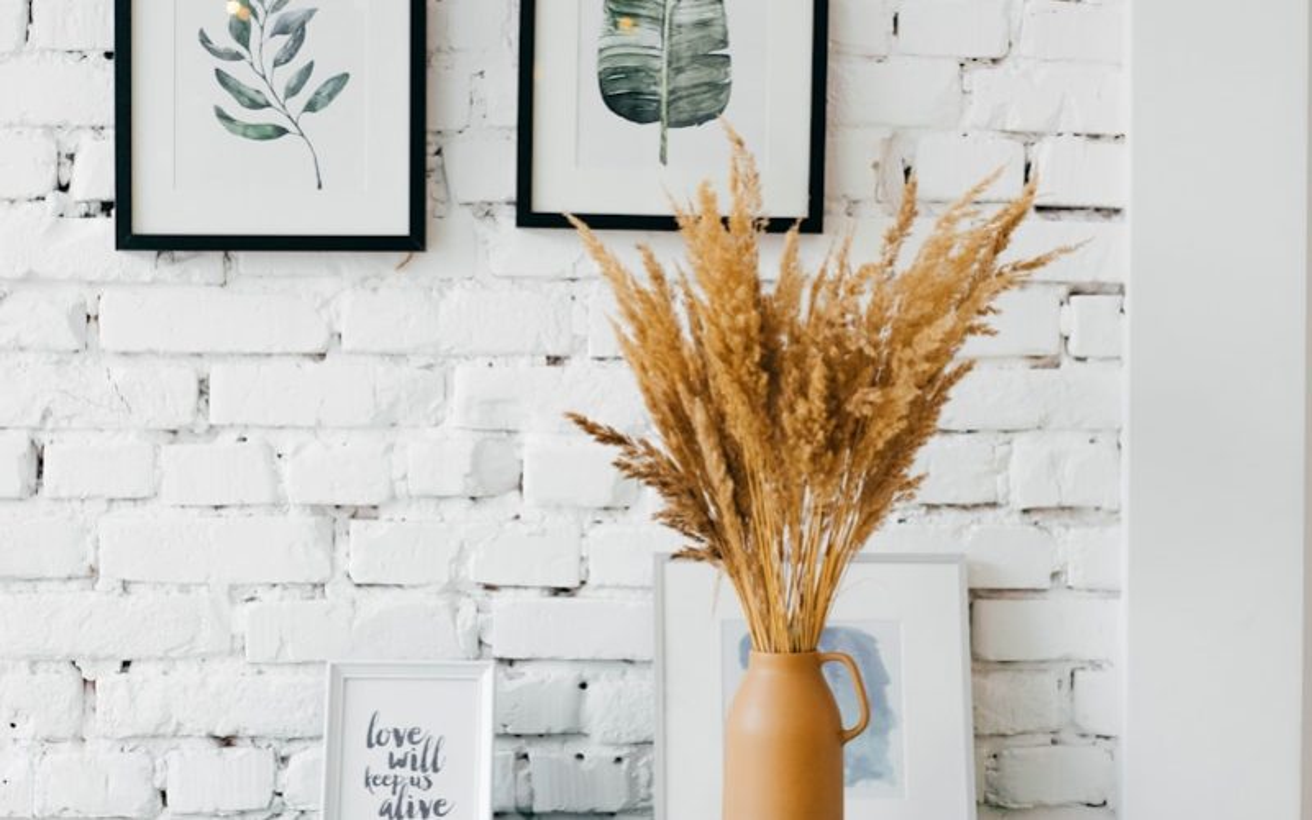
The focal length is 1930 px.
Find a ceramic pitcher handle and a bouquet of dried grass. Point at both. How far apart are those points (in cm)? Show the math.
Ceramic pitcher handle: pixel (858, 692), depth ~ 182.4 cm
Bouquet of dried grass: pixel (797, 387), depth ~ 171.8 cm
Difference in the image plane ~ 29.4 cm
Depth difference = 182.4 - 171.8 = 10.6 cm
Total distance = sqrt(difference in the image plane**2 + depth difference**2) = sqrt(29.4**2 + 10.6**2) = 31.3 cm
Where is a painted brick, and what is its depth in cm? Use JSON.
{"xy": [323, 394], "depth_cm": 205.8}
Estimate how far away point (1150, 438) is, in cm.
206.1
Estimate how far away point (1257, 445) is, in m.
2.053
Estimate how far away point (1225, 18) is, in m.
2.047
